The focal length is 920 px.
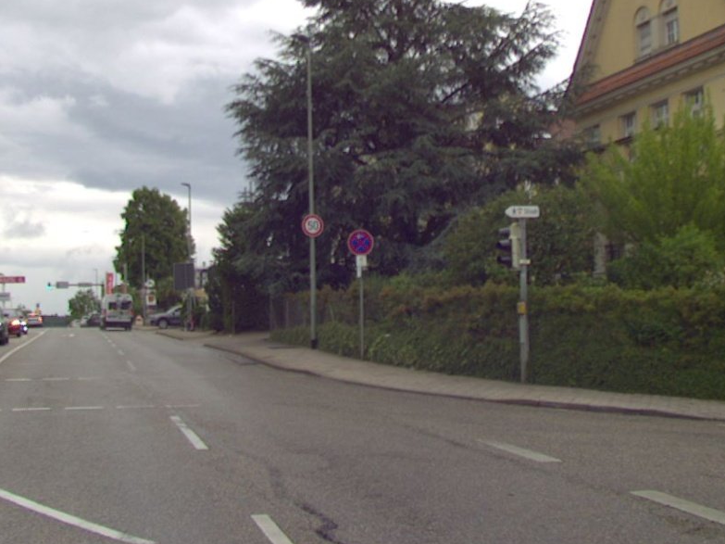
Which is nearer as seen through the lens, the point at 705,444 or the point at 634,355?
the point at 705,444

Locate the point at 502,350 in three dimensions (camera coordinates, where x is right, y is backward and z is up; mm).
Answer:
(2659, -17851, -1471)

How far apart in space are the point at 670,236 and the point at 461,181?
1204cm

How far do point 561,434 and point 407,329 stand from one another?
10.3m

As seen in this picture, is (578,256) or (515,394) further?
(578,256)

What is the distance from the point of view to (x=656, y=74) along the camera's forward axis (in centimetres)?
3288

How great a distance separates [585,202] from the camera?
20206 mm

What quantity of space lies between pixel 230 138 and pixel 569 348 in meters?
19.3

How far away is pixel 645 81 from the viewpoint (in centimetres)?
3361

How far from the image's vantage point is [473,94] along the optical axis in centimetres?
3186

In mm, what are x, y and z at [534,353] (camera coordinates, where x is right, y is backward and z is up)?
(3140, -17178, -1462)

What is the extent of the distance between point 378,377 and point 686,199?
754 centimetres

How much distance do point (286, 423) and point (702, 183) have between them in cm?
1242

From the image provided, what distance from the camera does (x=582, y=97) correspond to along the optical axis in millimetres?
32468

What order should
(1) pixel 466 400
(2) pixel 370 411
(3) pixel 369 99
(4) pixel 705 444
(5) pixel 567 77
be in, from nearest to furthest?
(4) pixel 705 444, (2) pixel 370 411, (1) pixel 466 400, (3) pixel 369 99, (5) pixel 567 77

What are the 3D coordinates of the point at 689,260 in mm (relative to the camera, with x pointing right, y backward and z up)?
(6299, -18278, 212)

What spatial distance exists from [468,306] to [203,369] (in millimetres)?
6083

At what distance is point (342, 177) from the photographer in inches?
1160

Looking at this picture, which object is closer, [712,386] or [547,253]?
[712,386]

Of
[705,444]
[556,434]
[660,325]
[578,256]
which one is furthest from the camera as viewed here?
[578,256]

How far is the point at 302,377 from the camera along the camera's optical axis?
18.7 meters

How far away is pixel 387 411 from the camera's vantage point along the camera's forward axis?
41.9ft

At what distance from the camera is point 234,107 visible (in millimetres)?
32331
